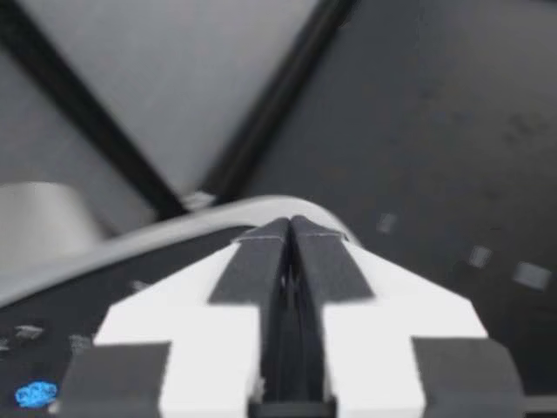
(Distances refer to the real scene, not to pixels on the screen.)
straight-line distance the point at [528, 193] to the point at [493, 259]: 0.070 metres
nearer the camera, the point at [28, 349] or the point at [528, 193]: the point at [28, 349]
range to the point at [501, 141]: 0.518 metres
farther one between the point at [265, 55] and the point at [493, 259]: the point at [265, 55]
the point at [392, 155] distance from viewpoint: 0.537 metres
